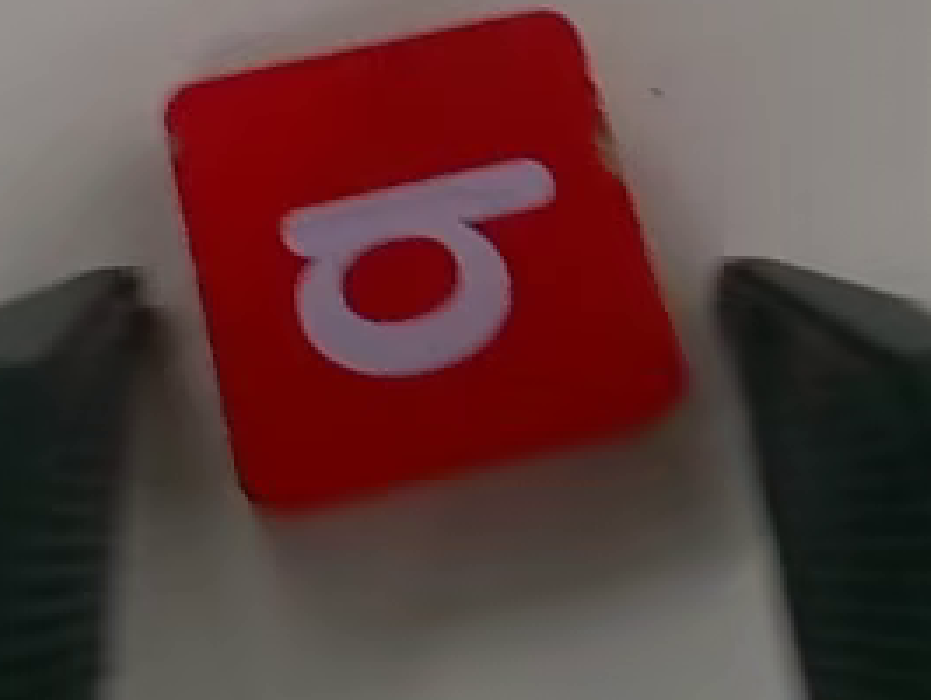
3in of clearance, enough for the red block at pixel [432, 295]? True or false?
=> true
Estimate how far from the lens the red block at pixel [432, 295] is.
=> 9.6cm
